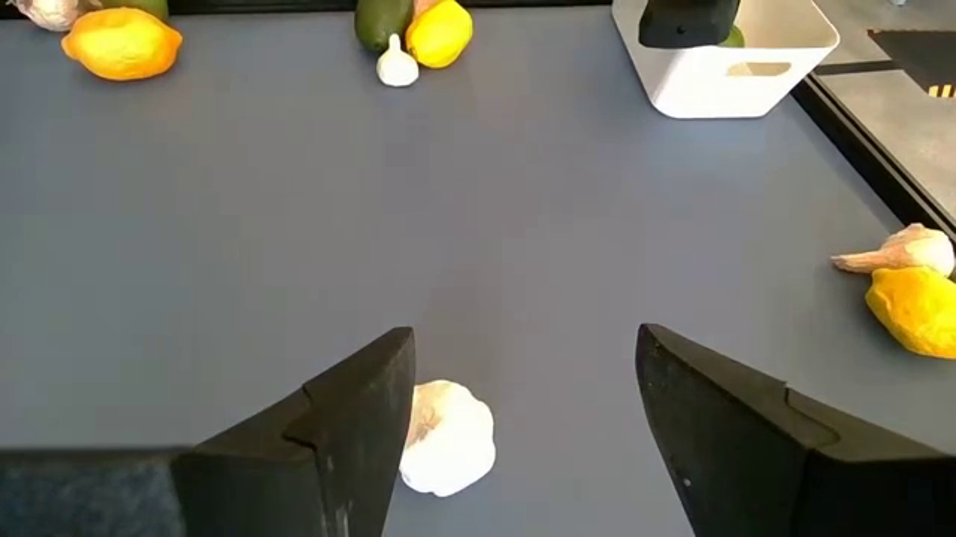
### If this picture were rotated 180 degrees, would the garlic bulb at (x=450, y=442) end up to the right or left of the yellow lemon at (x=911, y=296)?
right

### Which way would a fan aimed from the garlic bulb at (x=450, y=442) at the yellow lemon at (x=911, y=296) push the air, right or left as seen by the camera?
right

